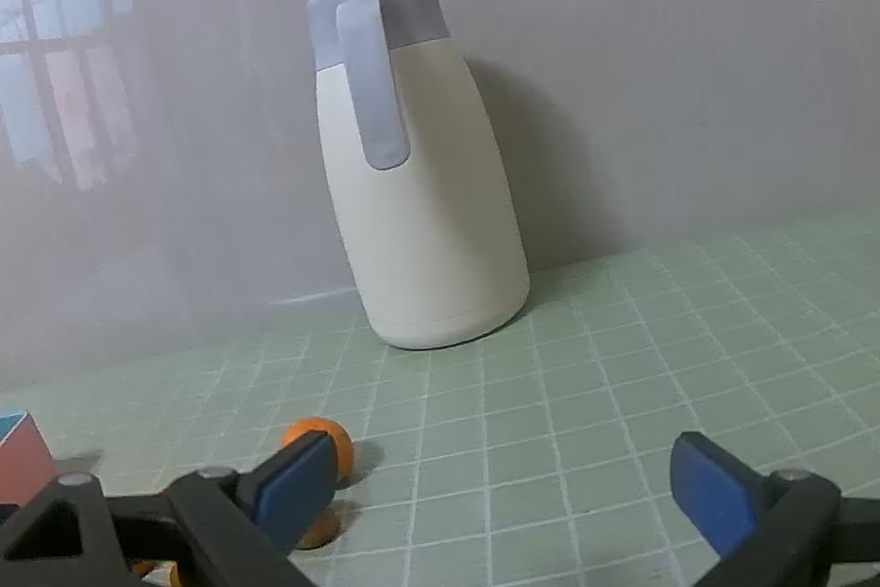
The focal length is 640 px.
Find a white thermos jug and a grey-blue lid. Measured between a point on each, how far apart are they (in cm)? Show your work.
White thermos jug: pixel (446, 214), depth ≈ 41.5 cm
Grey-blue lid: pixel (413, 15), depth ≈ 38.5 cm
Gap across the image ≈ 12.9 cm
Depth gap = 41.5 − 38.5 = 3.0 cm
Straight-line distance = √(gap across the image² + depth gap²) = √(12.9² + 3.0²) = 13.2 cm
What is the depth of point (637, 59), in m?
0.50
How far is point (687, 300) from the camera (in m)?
0.43
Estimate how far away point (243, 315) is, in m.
0.57
